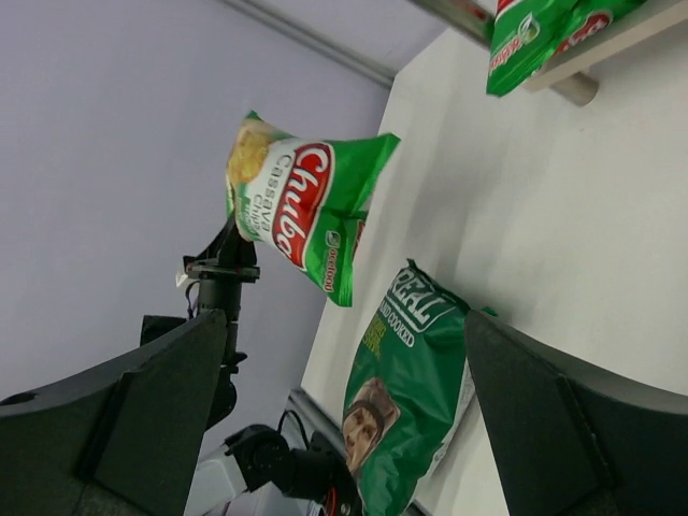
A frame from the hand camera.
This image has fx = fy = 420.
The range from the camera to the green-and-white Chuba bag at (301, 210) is 39.3 centimetres.
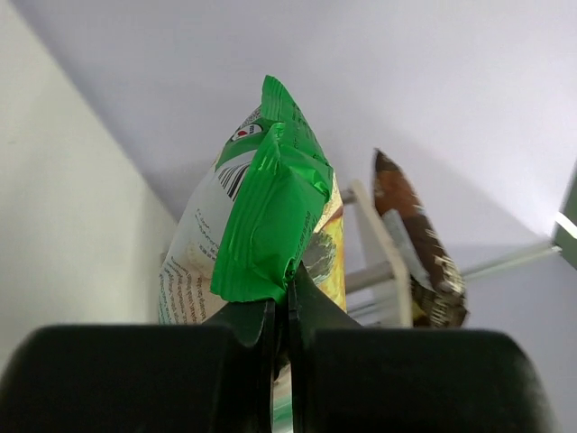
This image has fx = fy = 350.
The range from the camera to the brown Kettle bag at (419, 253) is 45.3 centimetres.
